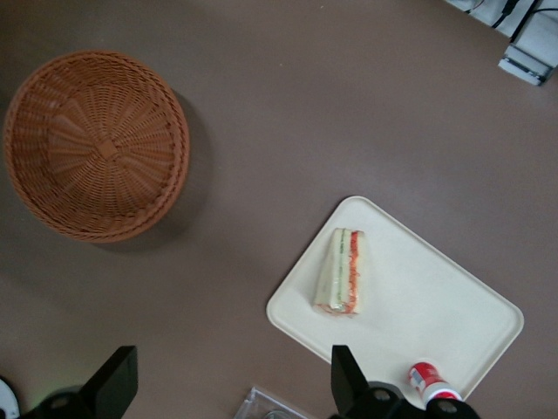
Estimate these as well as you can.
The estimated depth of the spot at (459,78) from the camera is 21 inches.
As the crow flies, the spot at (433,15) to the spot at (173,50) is 17 inches.
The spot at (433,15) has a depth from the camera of 21 inches.
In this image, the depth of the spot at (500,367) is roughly 23 inches.
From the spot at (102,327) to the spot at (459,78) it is 29 inches.
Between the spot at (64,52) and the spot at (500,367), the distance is 36 inches.
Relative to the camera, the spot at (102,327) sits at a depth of 23 inches.
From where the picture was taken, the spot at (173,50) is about 22 inches away.
